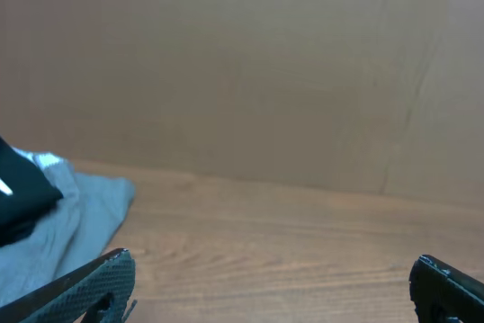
If I'm looking through this camera, how far away is the small white label? Tell me briefly. -> Depth: 32.8cm.
The distance from the gripper fingertips to the grey garment at x=67, y=241 is what? Tell me briefly. -> 32.2cm.
With respect to the gripper, is the small white label located on the left or on the right? Tell me briefly. -> I'm going with left.
